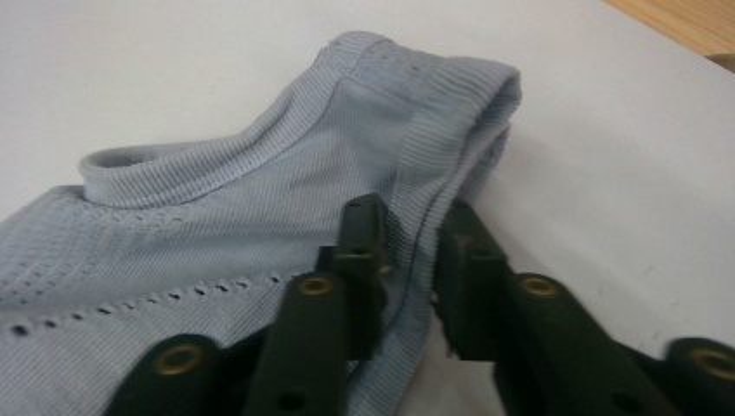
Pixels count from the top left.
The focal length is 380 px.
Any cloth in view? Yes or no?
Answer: Yes
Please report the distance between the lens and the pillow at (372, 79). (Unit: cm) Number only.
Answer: Not in view
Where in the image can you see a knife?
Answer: Not in view
